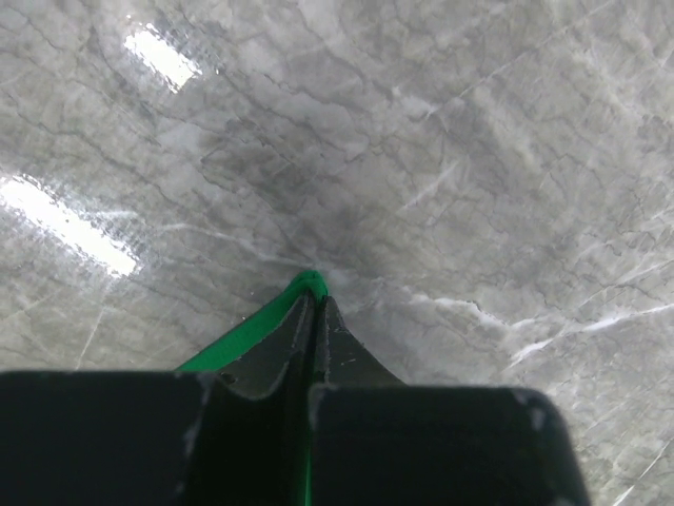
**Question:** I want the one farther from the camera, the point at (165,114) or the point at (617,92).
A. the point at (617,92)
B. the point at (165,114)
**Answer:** A. the point at (617,92)

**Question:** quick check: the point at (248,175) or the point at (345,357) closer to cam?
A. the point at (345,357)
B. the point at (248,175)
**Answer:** A. the point at (345,357)

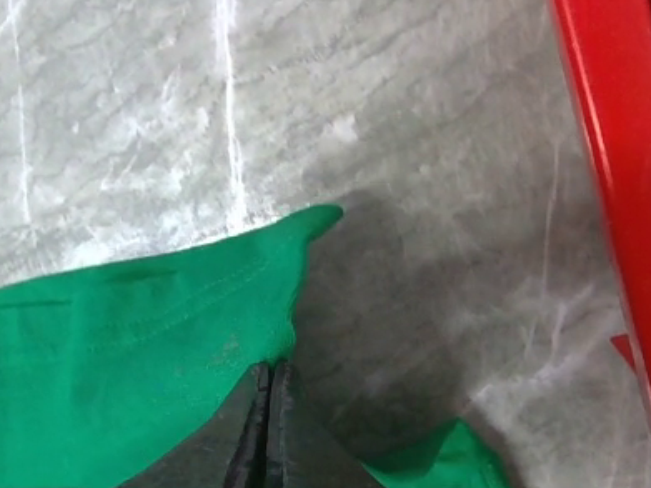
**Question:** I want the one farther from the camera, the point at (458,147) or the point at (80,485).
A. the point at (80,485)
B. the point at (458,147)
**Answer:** A. the point at (80,485)

